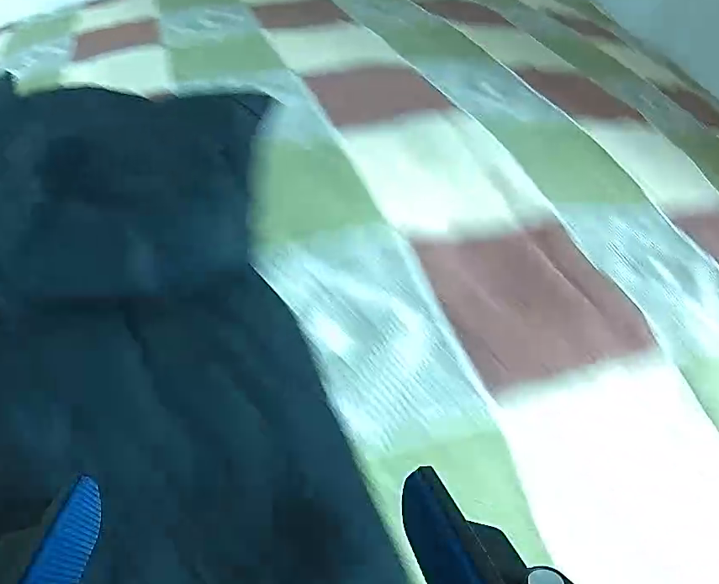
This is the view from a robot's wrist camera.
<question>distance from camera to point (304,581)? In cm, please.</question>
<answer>12.6 centimetres.</answer>
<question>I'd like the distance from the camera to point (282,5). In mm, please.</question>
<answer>471 millimetres.</answer>
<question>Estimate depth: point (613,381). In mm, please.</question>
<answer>204 millimetres.</answer>
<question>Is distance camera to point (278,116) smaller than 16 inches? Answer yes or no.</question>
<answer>Yes.</answer>
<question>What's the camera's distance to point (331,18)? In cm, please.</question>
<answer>44.7 centimetres.</answer>
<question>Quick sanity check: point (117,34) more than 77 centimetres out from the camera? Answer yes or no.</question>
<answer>No.</answer>
